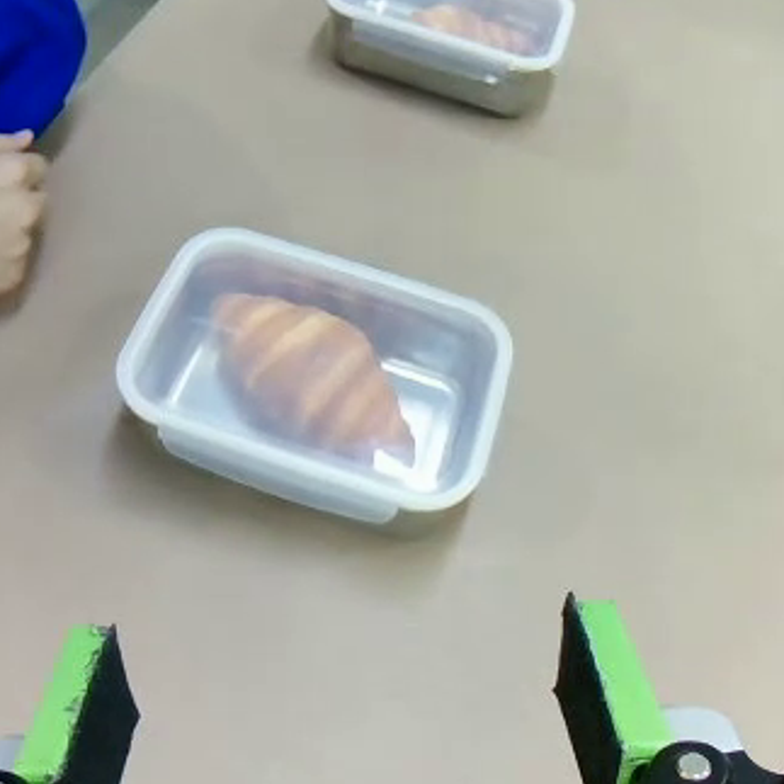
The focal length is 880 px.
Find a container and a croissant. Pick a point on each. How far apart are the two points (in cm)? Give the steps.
Container: at (440, 348), depth ~ 50.5 cm
Croissant: at (302, 365), depth ~ 47.3 cm
Offset across the image ~ 8.0 cm
Depth offset = 50.5 - 47.3 = 3.2 cm
Straight-line distance = sqrt(offset across the image**2 + depth offset**2) = sqrt(8.0**2 + 3.2**2) = 8.6 cm
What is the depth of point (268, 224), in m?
0.579
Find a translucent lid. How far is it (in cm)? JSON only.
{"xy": [452, 1], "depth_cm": 71.1}
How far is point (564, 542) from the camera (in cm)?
47.1
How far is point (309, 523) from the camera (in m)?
0.464
